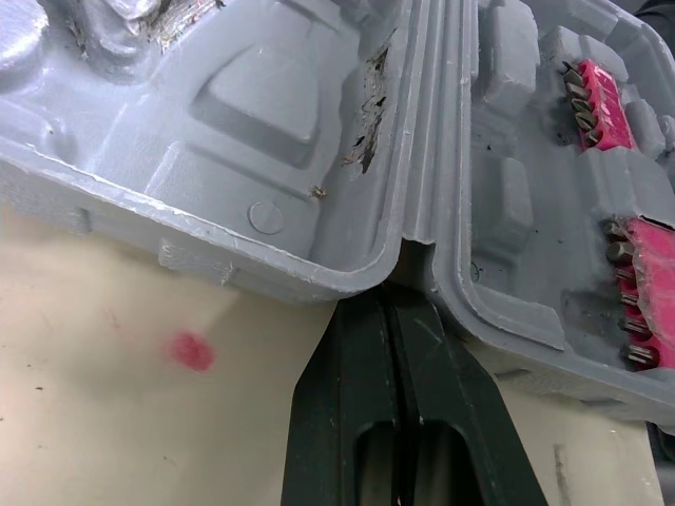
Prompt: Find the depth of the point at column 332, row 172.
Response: 10.8 centimeters

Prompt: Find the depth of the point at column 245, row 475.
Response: 8.9 centimeters

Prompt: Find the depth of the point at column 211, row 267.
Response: 7.7 centimeters

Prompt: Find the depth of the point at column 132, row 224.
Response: 6.5 centimeters

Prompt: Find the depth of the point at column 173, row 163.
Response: 9.5 centimeters

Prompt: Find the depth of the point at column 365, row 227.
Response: 8.2 centimeters

